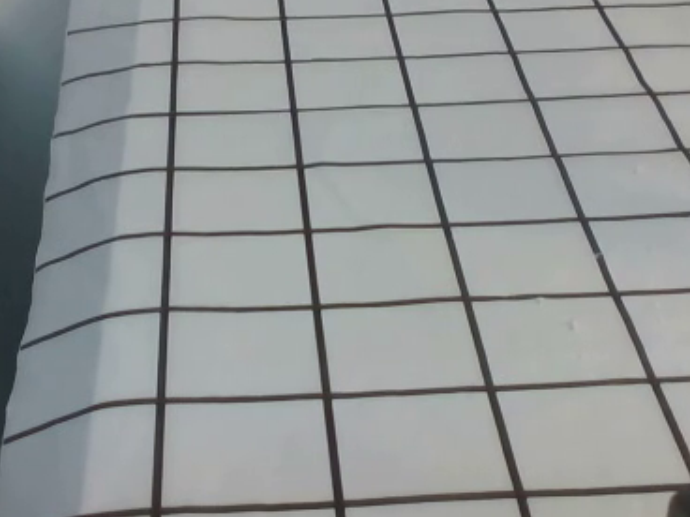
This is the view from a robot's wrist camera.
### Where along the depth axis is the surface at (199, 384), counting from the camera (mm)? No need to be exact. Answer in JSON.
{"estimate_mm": 353}

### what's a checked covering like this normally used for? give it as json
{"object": "checked covering", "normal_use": "covering and protecting a table or similar surface"}

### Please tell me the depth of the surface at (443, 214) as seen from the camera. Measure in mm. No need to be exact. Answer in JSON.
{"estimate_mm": 428}

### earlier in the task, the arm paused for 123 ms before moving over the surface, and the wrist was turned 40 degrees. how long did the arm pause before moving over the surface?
123 ms

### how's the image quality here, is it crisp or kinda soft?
it's a bit soft and hazy, but the dark lines still show up clearly.

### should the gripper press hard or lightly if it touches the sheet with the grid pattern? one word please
lightly

